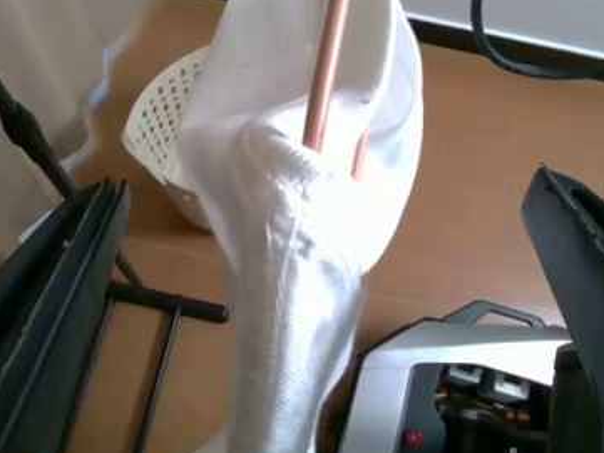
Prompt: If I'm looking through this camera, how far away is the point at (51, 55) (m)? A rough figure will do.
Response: 1.0 m.

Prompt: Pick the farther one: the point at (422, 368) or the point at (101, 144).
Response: The point at (101, 144).

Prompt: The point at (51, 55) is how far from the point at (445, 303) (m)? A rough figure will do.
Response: 1.1 m.

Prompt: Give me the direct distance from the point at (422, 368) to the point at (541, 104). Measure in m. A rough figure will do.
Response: 1.0 m.

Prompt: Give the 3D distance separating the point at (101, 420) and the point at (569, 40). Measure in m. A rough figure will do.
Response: 1.6 m.

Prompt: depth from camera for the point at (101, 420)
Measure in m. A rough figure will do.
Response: 1.2 m.

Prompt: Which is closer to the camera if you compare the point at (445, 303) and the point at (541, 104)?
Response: The point at (445, 303).

